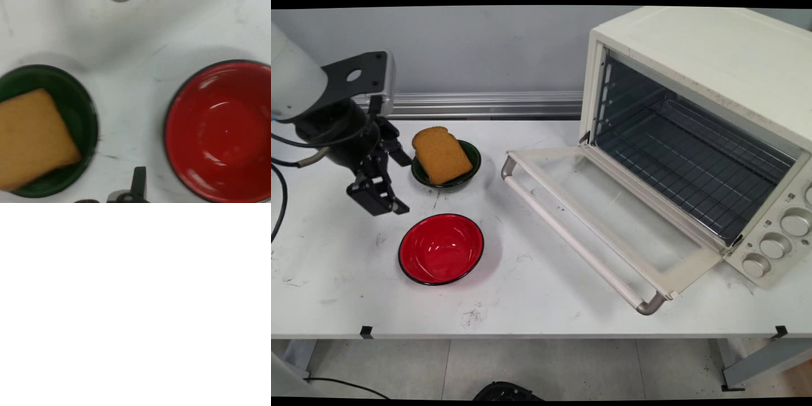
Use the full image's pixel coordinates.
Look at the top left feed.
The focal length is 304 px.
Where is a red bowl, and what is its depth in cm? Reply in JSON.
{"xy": [236, 131], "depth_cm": 38.0}
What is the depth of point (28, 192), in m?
0.366
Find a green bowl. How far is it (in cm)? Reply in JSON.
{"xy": [84, 113], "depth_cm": 37.9}
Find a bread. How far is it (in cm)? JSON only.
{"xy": [32, 135], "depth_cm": 36.9}
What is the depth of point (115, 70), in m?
0.407
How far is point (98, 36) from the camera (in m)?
0.410
